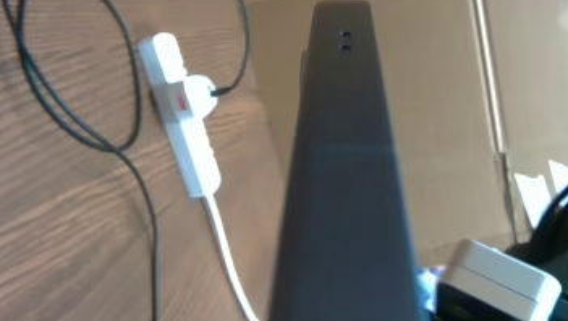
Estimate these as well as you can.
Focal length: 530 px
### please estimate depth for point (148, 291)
That's 57.7 cm.

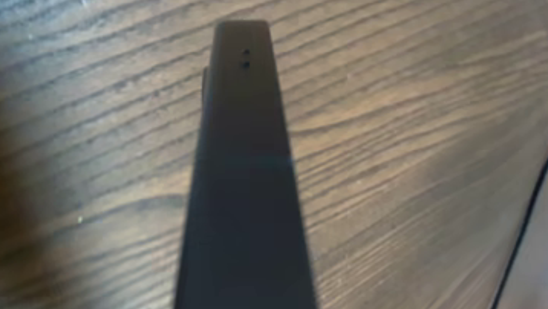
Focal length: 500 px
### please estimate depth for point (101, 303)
That's 17.3 cm.

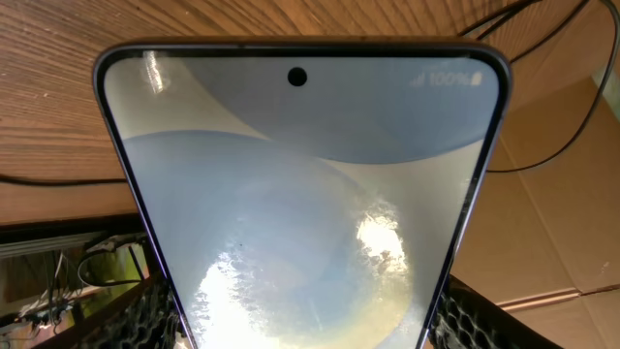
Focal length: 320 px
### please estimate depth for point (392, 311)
That's 9.1 cm.

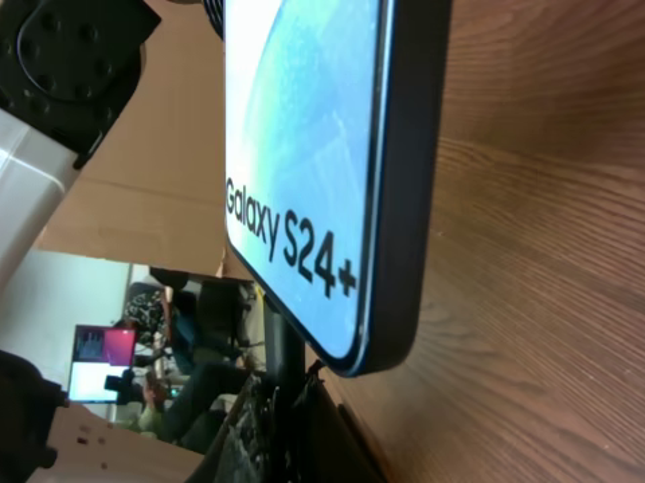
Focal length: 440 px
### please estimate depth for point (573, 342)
That's 31.7 cm.

